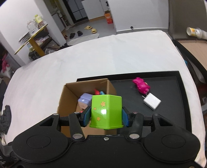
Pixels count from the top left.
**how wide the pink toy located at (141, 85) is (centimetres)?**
3.5 cm.

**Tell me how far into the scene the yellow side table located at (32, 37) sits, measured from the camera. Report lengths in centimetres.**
66.2 cm.

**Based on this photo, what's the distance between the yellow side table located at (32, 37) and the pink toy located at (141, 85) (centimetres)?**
104.7 cm.

